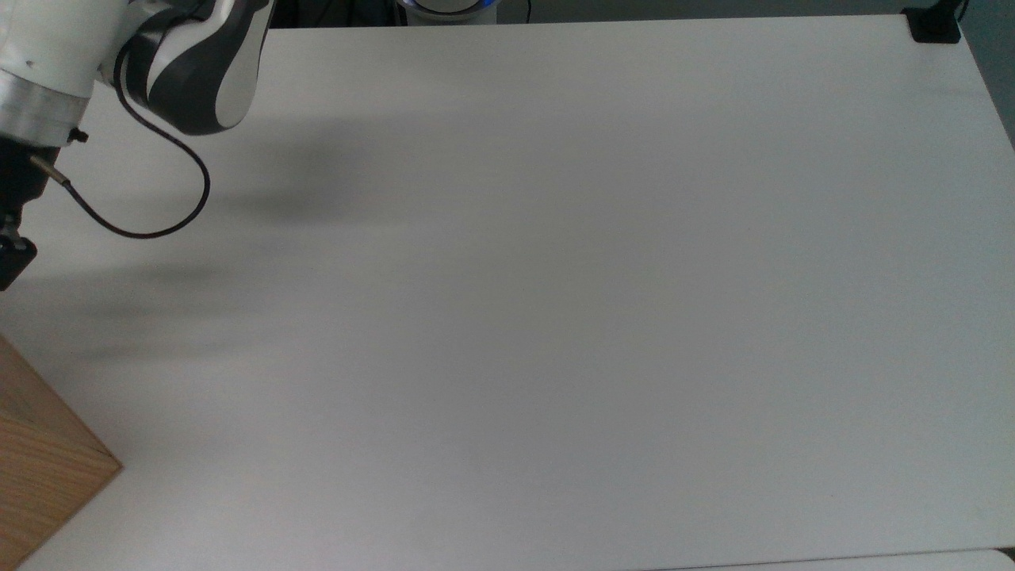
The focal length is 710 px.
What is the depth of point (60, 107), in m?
0.569
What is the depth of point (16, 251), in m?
0.578
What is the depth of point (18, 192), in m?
0.583
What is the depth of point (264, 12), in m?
0.652
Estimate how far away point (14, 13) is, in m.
0.532
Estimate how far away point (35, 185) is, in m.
0.595
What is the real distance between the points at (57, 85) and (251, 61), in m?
0.159
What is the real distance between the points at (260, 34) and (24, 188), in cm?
24.0
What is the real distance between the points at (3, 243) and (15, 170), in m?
0.061
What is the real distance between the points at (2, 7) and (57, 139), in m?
0.103
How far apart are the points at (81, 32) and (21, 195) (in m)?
0.146
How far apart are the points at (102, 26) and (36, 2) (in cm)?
4.6
